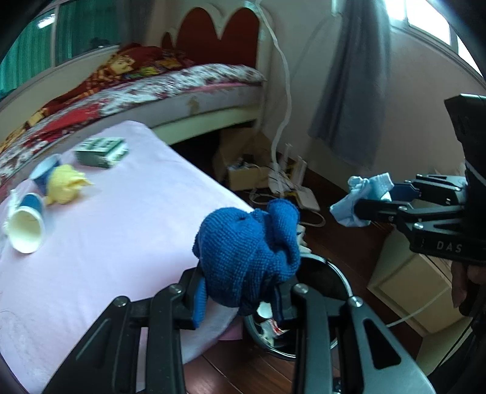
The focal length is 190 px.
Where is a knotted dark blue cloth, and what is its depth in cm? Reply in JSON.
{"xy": [249, 252], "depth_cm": 8.4}
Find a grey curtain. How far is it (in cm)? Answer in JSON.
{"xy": [352, 76], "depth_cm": 42.4}
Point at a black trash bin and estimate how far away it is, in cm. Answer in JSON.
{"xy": [328, 273], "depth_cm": 37.9}
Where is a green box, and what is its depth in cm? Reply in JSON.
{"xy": [102, 151], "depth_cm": 24.5}
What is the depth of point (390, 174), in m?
0.609
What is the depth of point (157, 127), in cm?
60.1
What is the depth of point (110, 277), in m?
0.142
